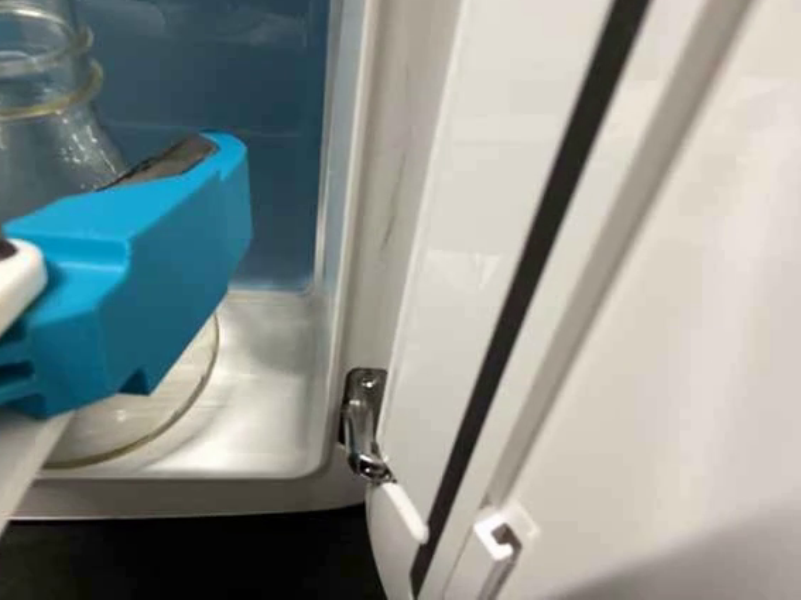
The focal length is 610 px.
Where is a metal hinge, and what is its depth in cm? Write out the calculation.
Location: (365, 384)
Endpoints: (360, 368), (367, 480)
Size in pixels = sqrt((367 - 360)**2 + (480 - 368)**2) = 112 px
True size ~ 2.9 cm
Depth = focal length * true size / size in pixels = 610 * 2.9 / 112 = 15.8 cm
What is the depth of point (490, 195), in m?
0.098
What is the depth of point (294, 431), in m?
0.202
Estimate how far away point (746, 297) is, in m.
0.069
